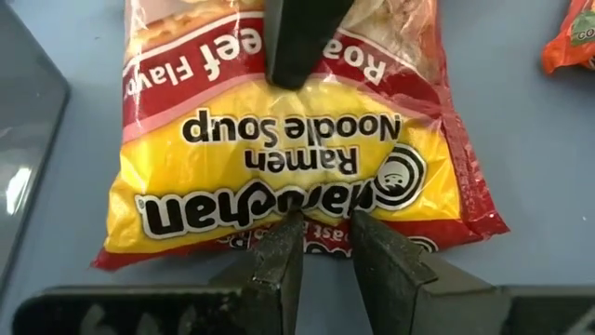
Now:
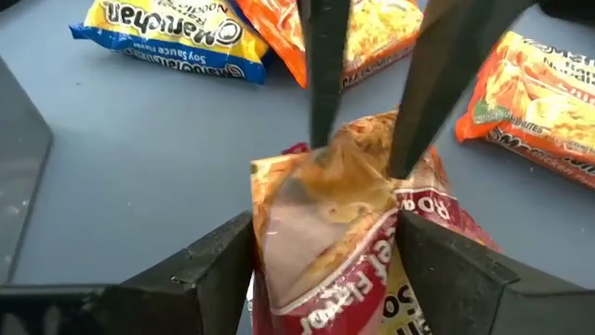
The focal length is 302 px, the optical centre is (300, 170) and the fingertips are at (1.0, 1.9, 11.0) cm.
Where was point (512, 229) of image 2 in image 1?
out of view
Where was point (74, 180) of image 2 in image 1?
[89, 135]
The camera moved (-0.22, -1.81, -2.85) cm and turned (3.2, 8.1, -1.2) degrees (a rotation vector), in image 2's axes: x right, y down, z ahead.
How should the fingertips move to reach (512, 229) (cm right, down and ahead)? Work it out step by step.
Same point in image 1: out of view, so can't triangulate
Estimated depth ≈ 16.7 cm
Right of the camera ≈ 11.9 cm
Down from the camera ≈ 3.3 cm
Offset = (right, down, depth) - fingertips = (11.9, 3.3, 16.7) - (1.0, 1.9, 11.0) = (10.9, 1.4, 5.7) cm
Would the fingertips close on that exact spot? no
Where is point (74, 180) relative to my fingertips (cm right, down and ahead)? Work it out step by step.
Same point in image 1: (89, 135)
Lens distortion: small
Corrected for the turn = (89, 135) rotated by (-3.2, -8.1, 1.2) degrees = (20, 143)
Parallax in x = 20 - 74 = -54 px
Pixels from centre = 20 - 300 = -280 px
Depth = (focal length × move right - pixels from centre × move ahead) / parallax = (302 × (-0.22) - (-280) × (-2.85)) / (-54) = (-66.44 - 798) / (-54) = -864.44 / (-54) = 16.0 cm
Right of the camera = (x - centre x) × depth / focal length = (74 - 300) × 16.0 / 302 = -12.0 cm
Down from the camera = (y - centre y) × depth / focal length = (180 - 170) × 16.0 / 302 = 0.5 cm
Offset = (right, down, depth) - fingertips = (-12.0, 0.5, 16.0) - (1.0, 1.9, 11.0) = (-13.0, -1.4, 5.0) cm
Would the fingertips close on that exact spot? no
